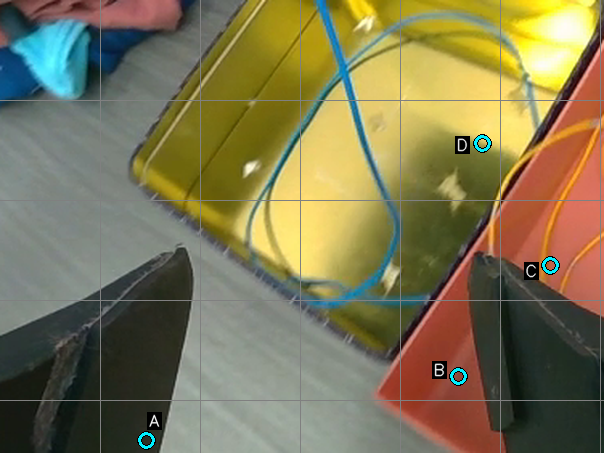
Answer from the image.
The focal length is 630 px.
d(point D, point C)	66 mm
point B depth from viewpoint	263 mm
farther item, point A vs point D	Point D
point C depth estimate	265 mm
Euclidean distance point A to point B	170 mm
